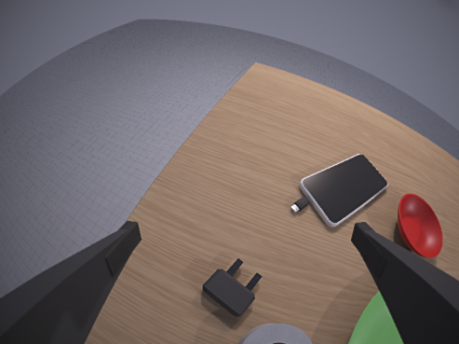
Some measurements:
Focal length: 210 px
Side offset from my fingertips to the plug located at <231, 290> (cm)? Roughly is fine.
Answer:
About 1 centimetre to the left.
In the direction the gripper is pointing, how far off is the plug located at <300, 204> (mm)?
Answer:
About 136 millimetres along the axis.
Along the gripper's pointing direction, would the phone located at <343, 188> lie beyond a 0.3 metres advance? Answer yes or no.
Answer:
No.
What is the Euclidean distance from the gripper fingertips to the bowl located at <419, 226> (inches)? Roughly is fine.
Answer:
The bowl located at <419, 226> is 12 inches away.
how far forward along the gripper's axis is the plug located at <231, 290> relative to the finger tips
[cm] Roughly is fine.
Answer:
About 5 centimetres along the axis.
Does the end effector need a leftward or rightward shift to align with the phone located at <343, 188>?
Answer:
Pretty sure it's right.
